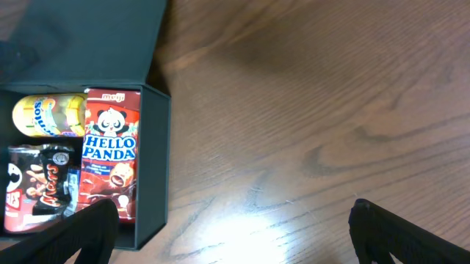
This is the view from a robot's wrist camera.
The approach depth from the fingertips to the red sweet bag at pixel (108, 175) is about 14.4 centimeters.
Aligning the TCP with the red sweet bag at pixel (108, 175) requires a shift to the left.
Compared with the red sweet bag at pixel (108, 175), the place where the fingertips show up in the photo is lower.
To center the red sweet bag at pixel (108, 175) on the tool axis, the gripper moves 13.8 centimeters left and 8.2 centimeters down.
